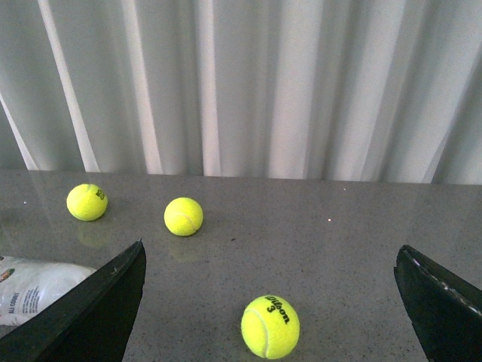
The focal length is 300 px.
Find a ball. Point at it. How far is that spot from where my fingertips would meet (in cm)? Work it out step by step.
Where the fingertips would meet: pixel (264, 252), depth ≈ 10.0 cm
Ball: pixel (269, 322), depth ≈ 32.5 cm
Forward = object depth − fingertip depth = 32.5 − 10.0 = 22.5 cm
Right of the fingertips ≈ 2.3 cm
Down from the fingertips ≈ 12.7 cm
Distance = √(forward² + right² + down²) = √(22.5² + 2.3² + 12.7²) = 25.9 cm
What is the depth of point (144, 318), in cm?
39.1
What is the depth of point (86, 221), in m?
0.568
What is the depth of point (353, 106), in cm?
64.6
